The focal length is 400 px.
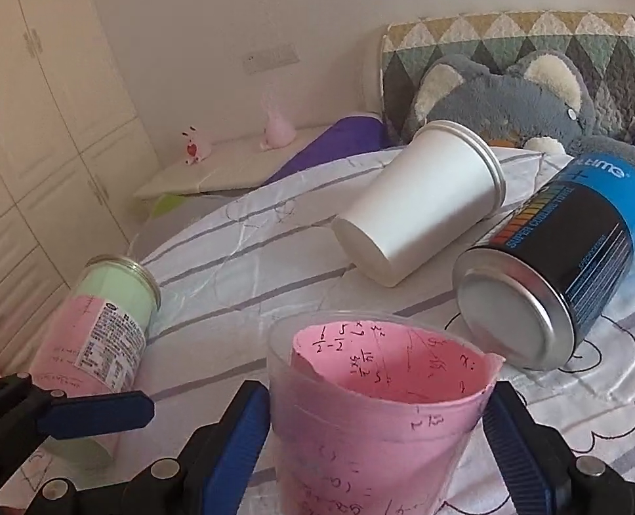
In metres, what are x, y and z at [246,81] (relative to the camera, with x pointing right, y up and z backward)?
(-0.292, 0.683, -1.459)

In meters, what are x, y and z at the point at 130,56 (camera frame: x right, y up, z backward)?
(-0.956, 0.996, -1.679)

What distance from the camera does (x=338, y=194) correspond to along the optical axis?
0.356 meters

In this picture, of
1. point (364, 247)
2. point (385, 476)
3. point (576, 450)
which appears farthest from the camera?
point (364, 247)

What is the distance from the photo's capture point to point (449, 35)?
2.812 feet

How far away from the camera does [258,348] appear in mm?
233

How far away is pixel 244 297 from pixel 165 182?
1.439m

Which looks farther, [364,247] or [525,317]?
[364,247]

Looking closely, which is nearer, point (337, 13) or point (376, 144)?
point (376, 144)

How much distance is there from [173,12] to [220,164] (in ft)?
2.399

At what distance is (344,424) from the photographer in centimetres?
9.0

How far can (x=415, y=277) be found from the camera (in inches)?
9.37

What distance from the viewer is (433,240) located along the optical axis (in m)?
0.223

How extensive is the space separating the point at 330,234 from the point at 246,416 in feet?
0.727

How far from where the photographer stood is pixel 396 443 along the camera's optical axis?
8.9cm

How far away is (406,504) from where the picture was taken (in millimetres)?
97

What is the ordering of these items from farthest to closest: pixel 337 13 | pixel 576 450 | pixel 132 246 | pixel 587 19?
pixel 132 246 > pixel 337 13 > pixel 587 19 > pixel 576 450

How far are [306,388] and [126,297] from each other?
0.189 meters

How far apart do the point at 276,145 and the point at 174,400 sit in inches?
48.55

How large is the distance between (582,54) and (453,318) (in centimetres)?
84.3

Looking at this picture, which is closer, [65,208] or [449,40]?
[449,40]

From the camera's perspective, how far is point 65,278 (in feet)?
5.549

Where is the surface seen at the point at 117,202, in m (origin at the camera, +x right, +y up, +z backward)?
(-1.036, 0.292, -1.899)
